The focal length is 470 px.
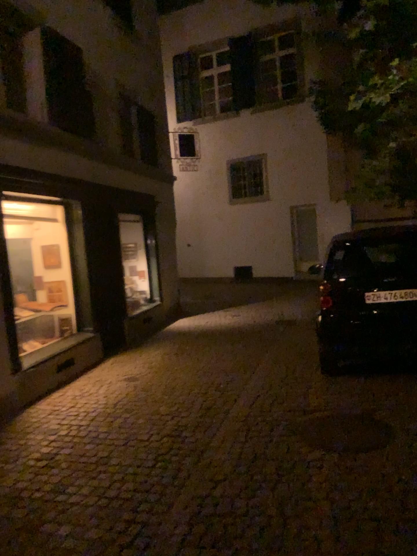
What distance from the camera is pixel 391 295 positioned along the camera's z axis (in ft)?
15.3

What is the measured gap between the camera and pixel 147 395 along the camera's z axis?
477 centimetres

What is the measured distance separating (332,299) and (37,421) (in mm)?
3133

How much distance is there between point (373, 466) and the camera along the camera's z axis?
9.93 ft

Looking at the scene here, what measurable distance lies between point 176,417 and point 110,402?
2.66 feet

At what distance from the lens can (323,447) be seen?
3.38 meters

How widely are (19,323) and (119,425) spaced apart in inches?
64.3

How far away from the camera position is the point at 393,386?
4.34 meters

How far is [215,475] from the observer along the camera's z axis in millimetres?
3148

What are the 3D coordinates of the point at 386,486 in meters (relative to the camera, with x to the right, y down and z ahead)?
(1.07, 1.28, 2.79)

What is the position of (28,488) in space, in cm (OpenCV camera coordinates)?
(-120, 145, 312)

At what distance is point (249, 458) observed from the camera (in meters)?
3.35

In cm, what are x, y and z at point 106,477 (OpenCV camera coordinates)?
(-70, 142, 321)

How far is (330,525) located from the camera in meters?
2.49

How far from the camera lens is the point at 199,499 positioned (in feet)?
9.47
